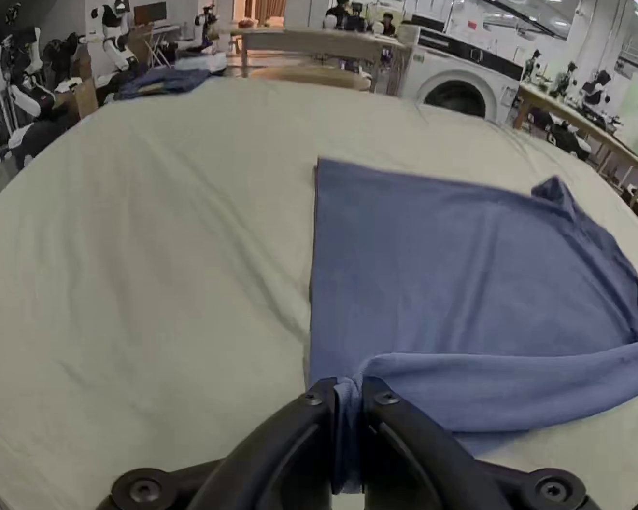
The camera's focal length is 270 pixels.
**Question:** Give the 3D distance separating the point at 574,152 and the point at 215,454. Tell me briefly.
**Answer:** The distance is about 4.899 meters.

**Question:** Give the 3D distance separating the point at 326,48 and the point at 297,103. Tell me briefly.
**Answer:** The distance is about 0.814 meters.

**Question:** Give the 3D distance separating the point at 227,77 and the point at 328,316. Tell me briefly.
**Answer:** The distance is about 0.955 meters.

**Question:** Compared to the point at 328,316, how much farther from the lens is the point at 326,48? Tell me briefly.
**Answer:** That's about 0.890 meters.

